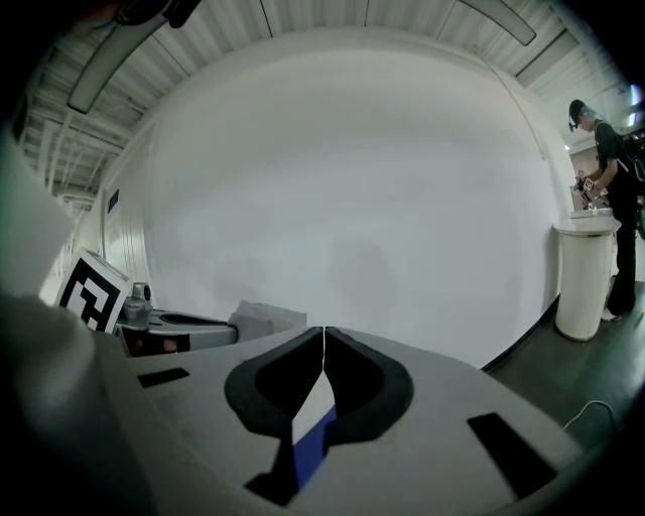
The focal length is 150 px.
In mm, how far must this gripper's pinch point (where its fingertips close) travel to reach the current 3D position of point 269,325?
112

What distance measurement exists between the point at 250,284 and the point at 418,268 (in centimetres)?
65.4

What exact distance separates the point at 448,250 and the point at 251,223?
2.601 ft

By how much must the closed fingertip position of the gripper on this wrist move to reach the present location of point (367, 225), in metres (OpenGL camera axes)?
(0.162, 0.154, -0.424)

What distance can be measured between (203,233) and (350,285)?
0.66m

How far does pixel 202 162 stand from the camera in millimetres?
553

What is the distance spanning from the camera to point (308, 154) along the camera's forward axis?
530mm

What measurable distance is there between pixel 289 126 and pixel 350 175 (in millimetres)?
347

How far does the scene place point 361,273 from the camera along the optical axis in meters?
0.54

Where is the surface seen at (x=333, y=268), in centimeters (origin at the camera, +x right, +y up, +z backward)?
(3.2, -5.5, -54.3)

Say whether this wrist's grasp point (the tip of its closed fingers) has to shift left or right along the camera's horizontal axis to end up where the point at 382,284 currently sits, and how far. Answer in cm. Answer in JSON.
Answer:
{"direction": "right", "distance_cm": 22.2}

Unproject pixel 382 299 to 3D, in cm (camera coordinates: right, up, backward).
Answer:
(21.8, -17.4, -53.7)

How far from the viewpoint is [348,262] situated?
1.768ft

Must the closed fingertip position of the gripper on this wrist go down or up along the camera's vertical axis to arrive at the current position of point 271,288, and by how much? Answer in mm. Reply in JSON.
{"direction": "down", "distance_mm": 82}

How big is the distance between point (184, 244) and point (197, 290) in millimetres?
227

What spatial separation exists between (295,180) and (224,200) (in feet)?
1.04

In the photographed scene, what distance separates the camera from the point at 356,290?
541mm

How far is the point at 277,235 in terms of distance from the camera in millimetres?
549

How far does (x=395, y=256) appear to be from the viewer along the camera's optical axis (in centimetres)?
52.9

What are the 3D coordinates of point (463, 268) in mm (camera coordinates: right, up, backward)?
(589, -65, -514)

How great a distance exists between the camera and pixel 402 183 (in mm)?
516

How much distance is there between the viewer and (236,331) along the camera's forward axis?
0.17 metres

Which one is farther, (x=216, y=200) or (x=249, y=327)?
(x=216, y=200)
